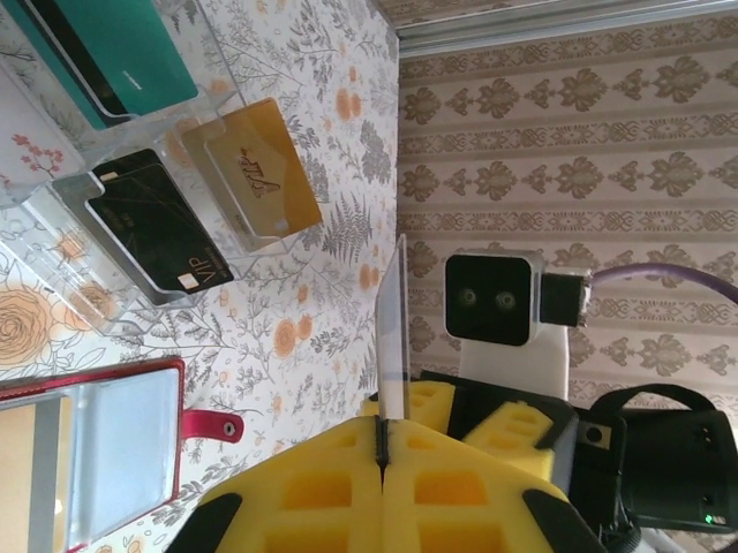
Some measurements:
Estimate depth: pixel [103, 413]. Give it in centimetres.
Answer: 27 cm
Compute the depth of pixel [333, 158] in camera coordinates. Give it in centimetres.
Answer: 55 cm
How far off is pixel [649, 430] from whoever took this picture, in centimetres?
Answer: 23 cm
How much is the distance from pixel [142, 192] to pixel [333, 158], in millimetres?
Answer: 346 mm
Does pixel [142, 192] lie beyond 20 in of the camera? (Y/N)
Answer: N
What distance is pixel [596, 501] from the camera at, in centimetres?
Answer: 17 cm
